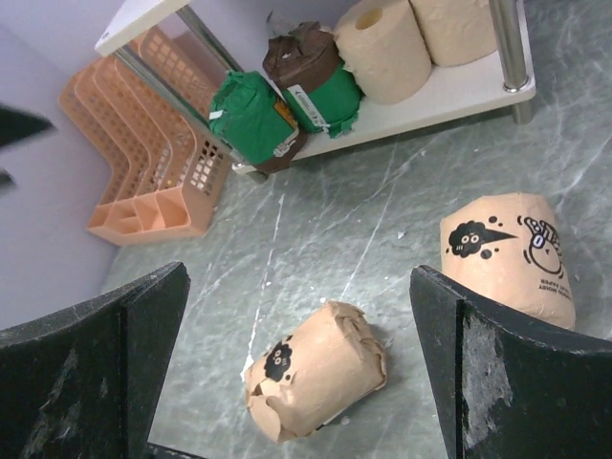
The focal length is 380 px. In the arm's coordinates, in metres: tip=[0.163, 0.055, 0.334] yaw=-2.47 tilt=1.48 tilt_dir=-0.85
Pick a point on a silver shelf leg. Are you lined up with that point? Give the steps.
Silver shelf leg: pixel (507, 43)
Going straight down, the gripper lands at: (486, 394)
Error right in the image: about 0.130 m
Error up in the image: about 0.326 m
Image right, in the arm's axes = (cos(yaw), sin(yaw)) = (cos(-2.47), sin(-2.47)) = (-0.783, -0.622)
Image up, in the arm's axes = (-sin(yaw), cos(yaw)) = (0.622, -0.783)
Move = error right * image right + error up * image up = 0.130 * (-0.783, -0.622) + 0.326 * (0.622, -0.783) = (0.101, -0.336) m
Goal = tip + move = (0.163, 0.055) + (0.101, -0.336) = (0.264, -0.281) m
Length of the move = sqrt(0.101^2 + (-0.336)^2) = 0.351 m
Lined up (within 0.02 m)? 0.351 >= 0.02, so no
